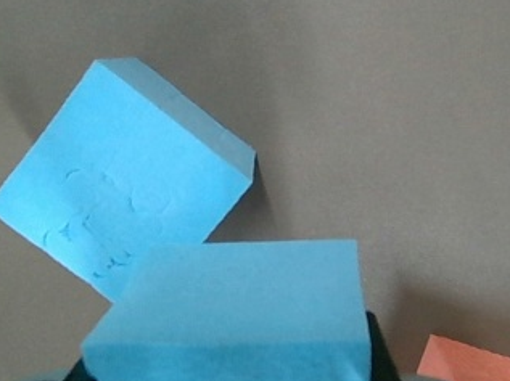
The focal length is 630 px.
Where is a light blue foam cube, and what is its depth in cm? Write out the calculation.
Position in the image: (230, 373)
Edge pixels: (90, 374), (370, 374)
Size in pixels = 370 - 90 = 280 px
Real size ≈ 5.6 cm
Depth = focal length * real size / size in pixels = 630 * 5.6 / 280 = 12.6 cm
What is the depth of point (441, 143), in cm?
25.3
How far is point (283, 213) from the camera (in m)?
0.26
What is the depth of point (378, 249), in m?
0.26
